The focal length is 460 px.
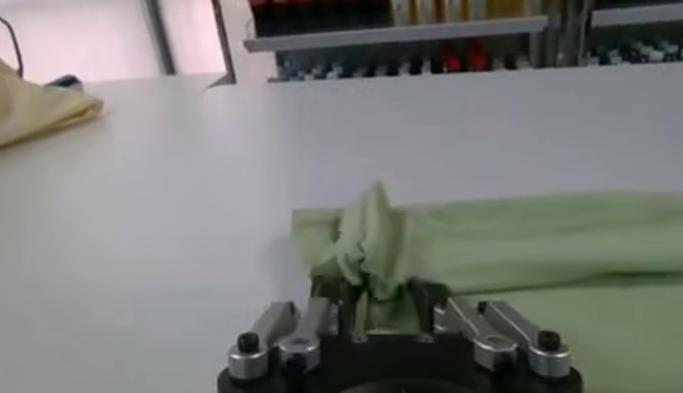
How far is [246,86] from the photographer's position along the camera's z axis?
0.623 metres

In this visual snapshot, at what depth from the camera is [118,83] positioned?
72.6 centimetres

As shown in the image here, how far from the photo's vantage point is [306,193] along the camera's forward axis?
34.8 cm

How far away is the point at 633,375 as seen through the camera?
0.179 m

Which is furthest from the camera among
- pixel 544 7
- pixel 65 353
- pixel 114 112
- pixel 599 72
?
pixel 544 7

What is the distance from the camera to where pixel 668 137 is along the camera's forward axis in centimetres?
35.8

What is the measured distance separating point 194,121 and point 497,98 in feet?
1.104

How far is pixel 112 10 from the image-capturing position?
212.3cm

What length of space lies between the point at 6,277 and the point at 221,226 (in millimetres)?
137

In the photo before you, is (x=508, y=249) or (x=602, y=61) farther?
(x=602, y=61)

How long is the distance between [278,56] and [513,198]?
1.570 metres

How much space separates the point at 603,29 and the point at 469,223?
147.9 cm

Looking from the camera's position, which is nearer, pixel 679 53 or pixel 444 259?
pixel 444 259

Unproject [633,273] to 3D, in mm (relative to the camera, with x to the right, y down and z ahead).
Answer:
(152, 40, 231)

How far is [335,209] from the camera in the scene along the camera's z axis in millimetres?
299

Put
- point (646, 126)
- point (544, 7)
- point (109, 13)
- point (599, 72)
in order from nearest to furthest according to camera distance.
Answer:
point (646, 126) → point (599, 72) → point (544, 7) → point (109, 13)

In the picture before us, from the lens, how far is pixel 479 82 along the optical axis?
20.91 inches

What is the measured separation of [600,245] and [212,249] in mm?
232

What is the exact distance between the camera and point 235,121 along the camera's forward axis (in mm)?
507

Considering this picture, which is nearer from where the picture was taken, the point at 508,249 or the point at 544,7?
the point at 508,249

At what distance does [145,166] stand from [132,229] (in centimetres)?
11.2

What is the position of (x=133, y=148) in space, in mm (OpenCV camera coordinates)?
(-213, -49, 470)

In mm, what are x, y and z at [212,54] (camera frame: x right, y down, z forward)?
(-625, -685, 2204)
